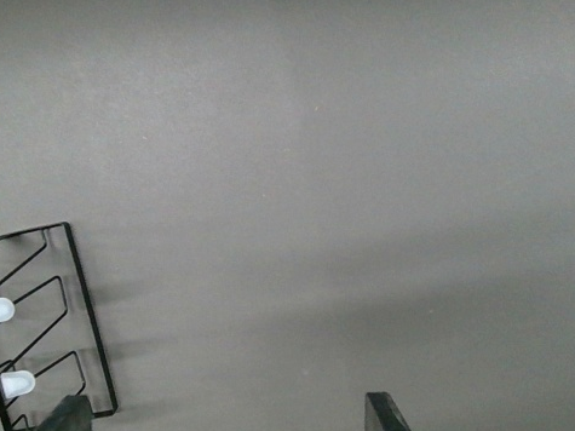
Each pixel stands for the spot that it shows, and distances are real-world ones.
What's the spatial distance between the spot at (36, 396) and the spot at (300, 333)?
roughly 12.2 inches
From where this photo was taken, how far away is the spot at (300, 333)?
roughly 20.4 inches
How far does the camera sit from the spot at (178, 402)?
roughly 20.3 inches
At what distance from the camera does the spot at (496, 419) appear?
roughly 21.5 inches
In this picture, how far from the camera is the spot at (287, 59)?
roughly 19.3 inches
i need the depth for the spot at (387, 114)
roughly 19.8 inches
The spot at (6, 357) is how far from the camera?
roughly 19.6 inches
